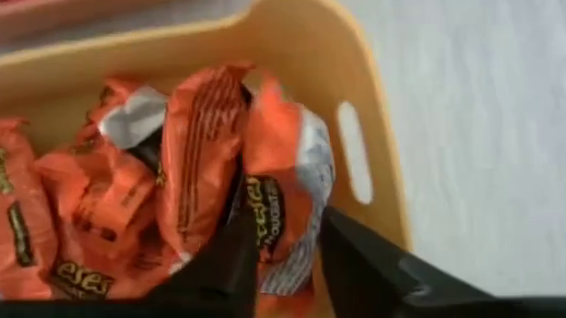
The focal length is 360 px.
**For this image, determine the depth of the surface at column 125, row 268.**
Approximately 10.9 centimeters.

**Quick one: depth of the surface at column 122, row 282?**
It's about 11.1 centimeters away.

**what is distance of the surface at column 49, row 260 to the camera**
Around 10.4 centimeters.

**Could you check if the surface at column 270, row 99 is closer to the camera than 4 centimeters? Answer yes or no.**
no

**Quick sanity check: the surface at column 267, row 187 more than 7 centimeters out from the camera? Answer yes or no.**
yes

